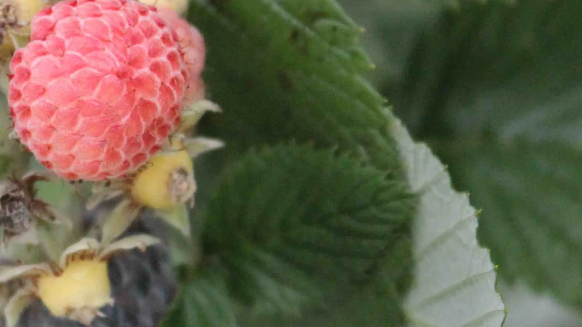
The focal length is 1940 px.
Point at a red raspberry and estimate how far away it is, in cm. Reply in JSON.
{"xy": [96, 86], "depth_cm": 13.8}
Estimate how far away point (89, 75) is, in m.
0.138
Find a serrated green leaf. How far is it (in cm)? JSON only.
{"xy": [261, 3], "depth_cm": 15.7}
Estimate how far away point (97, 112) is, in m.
0.139
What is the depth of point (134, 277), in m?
0.156
